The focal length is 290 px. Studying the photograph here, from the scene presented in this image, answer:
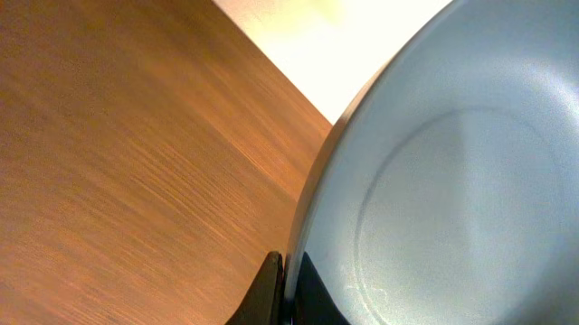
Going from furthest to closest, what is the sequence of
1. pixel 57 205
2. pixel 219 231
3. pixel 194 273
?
pixel 219 231 > pixel 194 273 > pixel 57 205

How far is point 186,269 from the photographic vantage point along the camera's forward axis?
0.314 m

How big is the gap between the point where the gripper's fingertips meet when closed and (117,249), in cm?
25.7

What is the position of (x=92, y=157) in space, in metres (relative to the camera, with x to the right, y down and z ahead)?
(-0.197, -0.006, 0.290)

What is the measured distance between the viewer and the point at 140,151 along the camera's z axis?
31.5 cm

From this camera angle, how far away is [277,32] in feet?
1.321

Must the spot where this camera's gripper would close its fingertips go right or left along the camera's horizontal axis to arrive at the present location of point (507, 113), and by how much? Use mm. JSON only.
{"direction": "right", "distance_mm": 96}

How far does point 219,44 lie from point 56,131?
220 mm

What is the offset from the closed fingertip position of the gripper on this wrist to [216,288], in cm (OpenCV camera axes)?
(-8.1, 10.6, 23.1)

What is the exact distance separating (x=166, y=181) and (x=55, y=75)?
148mm

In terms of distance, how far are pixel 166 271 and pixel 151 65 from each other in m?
0.234

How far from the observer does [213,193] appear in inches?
13.72

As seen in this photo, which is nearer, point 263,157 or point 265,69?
point 263,157

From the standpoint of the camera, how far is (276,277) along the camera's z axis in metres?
0.074

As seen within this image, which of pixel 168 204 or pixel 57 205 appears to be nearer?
pixel 57 205

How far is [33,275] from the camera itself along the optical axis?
0.807 feet

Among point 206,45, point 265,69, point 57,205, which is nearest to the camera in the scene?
point 57,205

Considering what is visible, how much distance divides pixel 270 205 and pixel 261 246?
5.3 cm

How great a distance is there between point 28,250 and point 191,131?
7.31 inches

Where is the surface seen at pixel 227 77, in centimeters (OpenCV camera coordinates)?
(-8.5, -11.6, 39.6)

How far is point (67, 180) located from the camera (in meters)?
0.274

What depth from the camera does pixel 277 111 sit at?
0.429 m

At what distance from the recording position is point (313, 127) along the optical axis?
45.9cm

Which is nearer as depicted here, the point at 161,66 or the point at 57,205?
the point at 57,205

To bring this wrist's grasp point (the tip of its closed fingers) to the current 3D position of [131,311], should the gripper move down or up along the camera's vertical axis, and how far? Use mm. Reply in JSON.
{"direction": "down", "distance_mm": 109}

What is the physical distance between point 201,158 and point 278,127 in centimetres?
12.3

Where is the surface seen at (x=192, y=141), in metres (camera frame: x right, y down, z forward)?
(-0.117, -0.026, 0.350)
